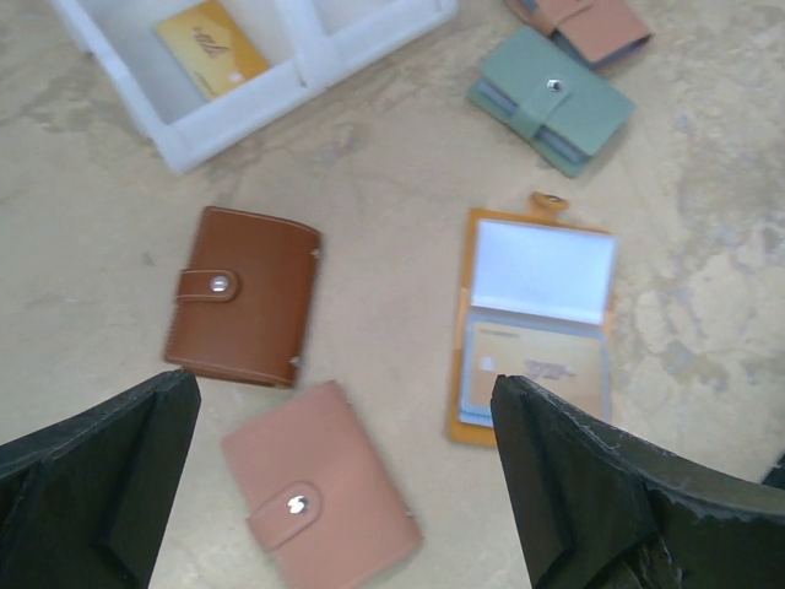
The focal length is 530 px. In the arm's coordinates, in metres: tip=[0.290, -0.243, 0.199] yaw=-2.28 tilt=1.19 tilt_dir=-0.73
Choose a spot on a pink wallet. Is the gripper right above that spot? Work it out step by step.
Pink wallet: pixel (331, 524)
Where the gripper would land: (339, 439)
Offset right in the image ~ -0.003 m
Offset up in the image ~ -0.046 m
Image right, in the arm's axes = (cos(yaw), sin(yaw)) = (cos(-2.28), sin(-2.28)) = (-0.651, -0.759)
Image up, in the arm's axes = (-sin(yaw), cos(yaw)) = (0.759, -0.651)
Move = offset right * image right + offset up * image up = -0.003 * (-0.651, -0.759) + (-0.046) * (0.759, -0.651) = (-0.033, 0.032) m
Target = tip + move = (0.290, -0.243) + (-0.033, 0.032) = (0.257, -0.211) m
Length of the move = sqrt((-0.033)**2 + 0.032**2) = 0.046 m
Lined up (within 0.02 m)? 0.046 >= 0.02, so no
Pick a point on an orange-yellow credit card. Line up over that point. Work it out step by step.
Orange-yellow credit card: pixel (205, 39)
Where the gripper would land: (339, 439)
Offset right in the image ~ -0.110 m
Offset up in the image ~ 0.293 m
Image right, in the arm's axes = (cos(yaw), sin(yaw)) = (cos(-2.28), sin(-2.28)) = (-0.651, -0.759)
Image up, in the arm's axes = (-sin(yaw), cos(yaw)) = (0.759, -0.651)
Move = offset right * image right + offset up * image up = -0.110 * (-0.651, -0.759) + 0.293 * (0.759, -0.651) = (0.294, -0.107) m
Target = tip + move = (0.290, -0.243) + (0.294, -0.107) = (0.584, -0.350) m
Length of the move = sqrt(0.294**2 + (-0.107)**2) = 0.313 m
Lined up before the move (within 0.02 m)? 0.313 >= 0.02, so no
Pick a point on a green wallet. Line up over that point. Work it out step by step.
Green wallet: pixel (537, 91)
Where the gripper would land: (339, 439)
Offset right in the image ~ 0.135 m
Offset up in the image ~ 0.241 m
Image right, in the arm's axes = (cos(yaw), sin(yaw)) = (cos(-2.28), sin(-2.28)) = (-0.651, -0.759)
Image up, in the arm's axes = (-sin(yaw), cos(yaw)) = (0.759, -0.651)
Move = offset right * image right + offset up * image up = 0.135 * (-0.651, -0.759) + 0.241 * (0.759, -0.651) = (0.095, -0.259) m
Target = tip + move = (0.290, -0.243) + (0.095, -0.259) = (0.385, -0.502) m
Length of the move = sqrt(0.095**2 + (-0.259)**2) = 0.276 m
Lined up before the move (within 0.02 m)? 0.276 >= 0.02, so no
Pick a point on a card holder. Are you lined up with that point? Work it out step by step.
Card holder: pixel (534, 318)
Where the gripper would land: (339, 439)
Offset right in the image ~ 0.127 m
Offset up in the image ~ 0.080 m
Image right, in the arm's axes = (cos(yaw), sin(yaw)) = (cos(-2.28), sin(-2.28)) = (-0.651, -0.759)
Image up, in the arm's axes = (-sin(yaw), cos(yaw)) = (0.759, -0.651)
Move = offset right * image right + offset up * image up = 0.127 * (-0.651, -0.759) + 0.080 * (0.759, -0.651) = (-0.022, -0.148) m
Target = tip + move = (0.290, -0.243) + (-0.022, -0.148) = (0.268, -0.391) m
Length of the move = sqrt((-0.022)**2 + (-0.148)**2) = 0.150 m
Lined up (within 0.02 m)? 0.150 >= 0.02, so no
